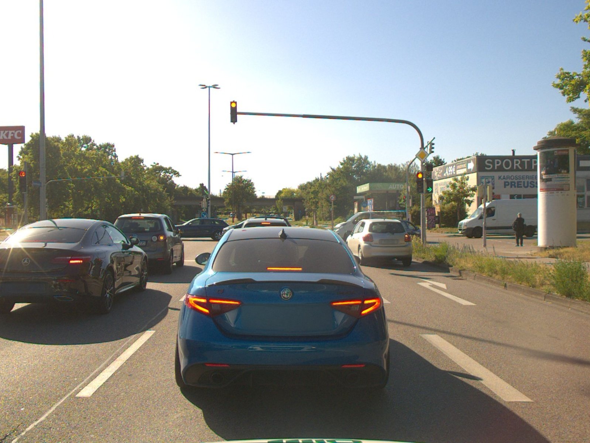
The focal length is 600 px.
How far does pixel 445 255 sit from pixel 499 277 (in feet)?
15.9

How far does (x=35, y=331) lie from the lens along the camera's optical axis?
801 centimetres

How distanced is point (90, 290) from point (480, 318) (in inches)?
241

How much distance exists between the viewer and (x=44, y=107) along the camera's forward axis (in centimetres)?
2527

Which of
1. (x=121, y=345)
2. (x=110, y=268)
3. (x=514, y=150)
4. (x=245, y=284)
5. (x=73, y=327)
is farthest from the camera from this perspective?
(x=514, y=150)

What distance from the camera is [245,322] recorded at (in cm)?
457

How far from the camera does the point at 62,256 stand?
331 inches

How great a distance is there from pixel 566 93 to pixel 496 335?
69.8 ft

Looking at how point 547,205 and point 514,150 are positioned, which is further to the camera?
point 514,150

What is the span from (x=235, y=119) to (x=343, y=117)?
448cm

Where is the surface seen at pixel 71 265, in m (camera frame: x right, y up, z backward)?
(-3.24, -0.60, -8.58)

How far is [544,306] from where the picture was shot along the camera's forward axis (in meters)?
11.1

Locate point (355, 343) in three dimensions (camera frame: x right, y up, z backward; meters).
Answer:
(0.46, -0.89, -4.57)

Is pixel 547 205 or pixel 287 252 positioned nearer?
pixel 287 252

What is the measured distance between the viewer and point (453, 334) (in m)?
8.08

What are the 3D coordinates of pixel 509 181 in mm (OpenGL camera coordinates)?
(20067, 3518, -56027)

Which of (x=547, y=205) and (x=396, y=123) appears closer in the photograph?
(x=547, y=205)

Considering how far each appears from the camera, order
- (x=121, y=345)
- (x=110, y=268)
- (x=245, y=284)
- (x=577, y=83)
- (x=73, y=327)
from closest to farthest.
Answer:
(x=245, y=284) → (x=121, y=345) → (x=73, y=327) → (x=110, y=268) → (x=577, y=83)

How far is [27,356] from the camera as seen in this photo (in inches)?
258

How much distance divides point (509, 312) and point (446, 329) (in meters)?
2.31

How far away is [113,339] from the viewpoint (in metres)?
7.37

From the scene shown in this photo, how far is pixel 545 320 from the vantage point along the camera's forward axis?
9.40 metres

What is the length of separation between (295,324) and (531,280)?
10132mm
